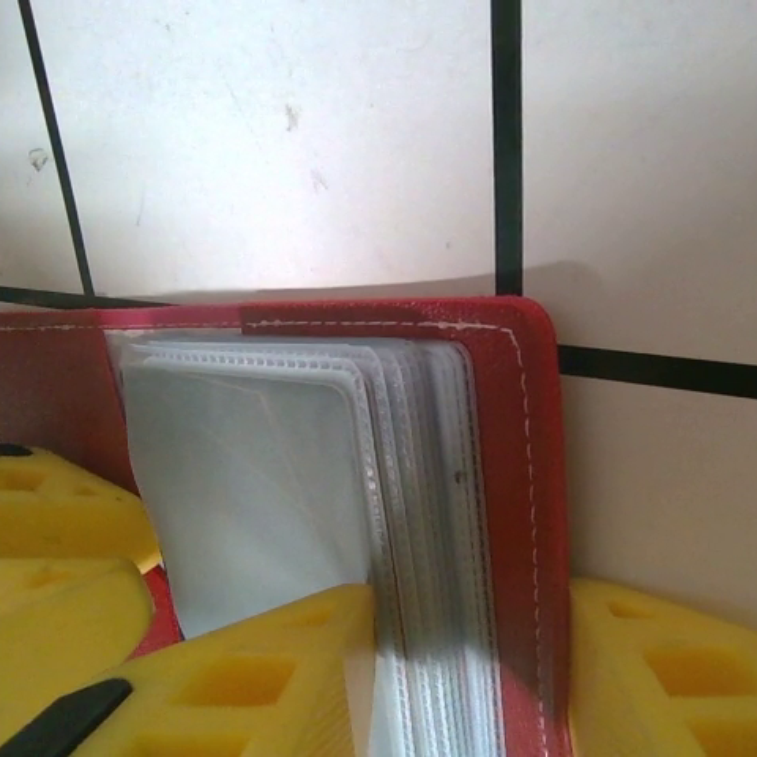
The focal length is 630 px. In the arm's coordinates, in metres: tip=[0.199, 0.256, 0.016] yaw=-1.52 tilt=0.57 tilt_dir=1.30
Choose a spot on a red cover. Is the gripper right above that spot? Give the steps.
Red cover: at (43, 366)
Spot straight below the gripper: (469, 615)
Error right in the image ≈ -0.114 m
Error up in the image ≈ 0.025 m
Image right, in the arm's axes = (cos(yaw), sin(yaw)) = (cos(-1.52), sin(-1.52)) = (0.051, -0.999)
Image up, in the arm's axes = (-sin(yaw), cos(yaw)) = (0.999, 0.051)
Move = error right · image right + error up · image up = -0.114 · (0.051, -0.999) + 0.025 · (0.999, 0.051) = (0.019, 0.115) m
Target = tip + move = (0.199, 0.256) + (0.019, 0.115) = (0.218, 0.371) m
Distance to move = √(0.019² + 0.115²) = 0.117 m
Lined up (within 0.02 m)? 0.117 ≥ 0.02, so no
